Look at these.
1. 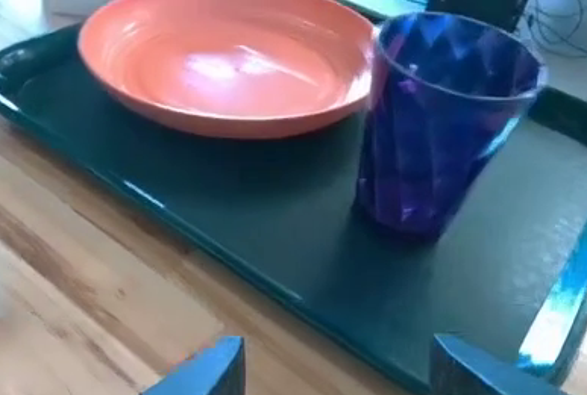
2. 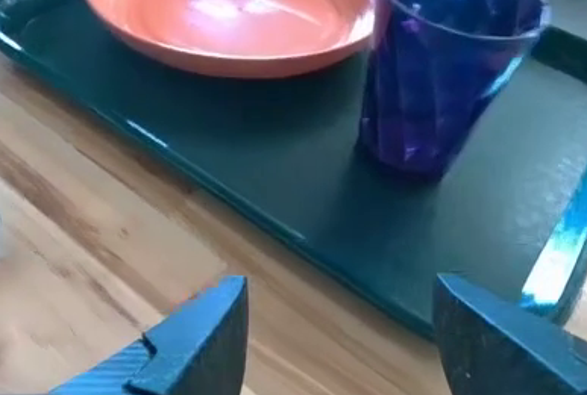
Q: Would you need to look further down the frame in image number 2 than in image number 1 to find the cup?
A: no
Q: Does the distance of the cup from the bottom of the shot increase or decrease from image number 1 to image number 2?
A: increase
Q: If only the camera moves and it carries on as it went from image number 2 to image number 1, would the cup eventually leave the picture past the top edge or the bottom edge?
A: the bottom edge
